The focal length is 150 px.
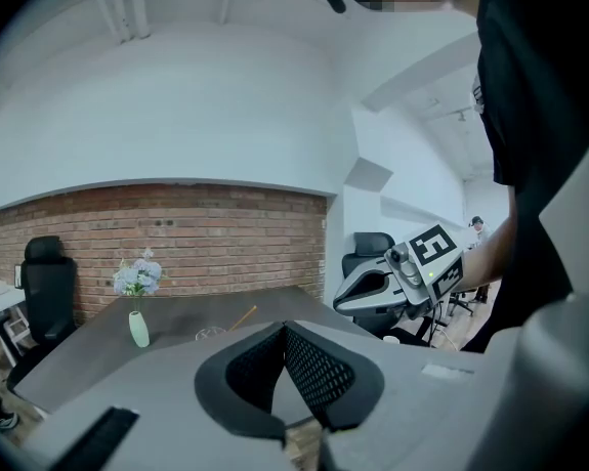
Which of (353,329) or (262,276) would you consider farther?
(262,276)

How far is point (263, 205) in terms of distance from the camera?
38.84 inches

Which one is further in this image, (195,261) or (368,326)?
(368,326)

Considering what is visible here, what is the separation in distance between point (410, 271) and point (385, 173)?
1.152 metres

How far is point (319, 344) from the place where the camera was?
0.228ft

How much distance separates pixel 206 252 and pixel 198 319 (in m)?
0.404

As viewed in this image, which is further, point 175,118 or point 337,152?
point 337,152

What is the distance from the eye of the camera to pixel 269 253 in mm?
1011

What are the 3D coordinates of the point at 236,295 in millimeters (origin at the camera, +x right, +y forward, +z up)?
(-355, 866, -367)

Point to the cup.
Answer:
(209,335)

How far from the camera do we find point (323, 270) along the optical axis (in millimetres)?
1201

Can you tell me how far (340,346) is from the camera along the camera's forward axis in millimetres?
67

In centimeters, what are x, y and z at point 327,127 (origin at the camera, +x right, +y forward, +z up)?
(25.6, 104.0, 82.4)

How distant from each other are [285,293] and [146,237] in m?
0.910

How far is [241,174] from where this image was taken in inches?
30.91

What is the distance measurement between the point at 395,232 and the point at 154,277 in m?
1.874

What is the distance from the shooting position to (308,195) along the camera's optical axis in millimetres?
1136

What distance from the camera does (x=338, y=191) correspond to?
1.070 meters
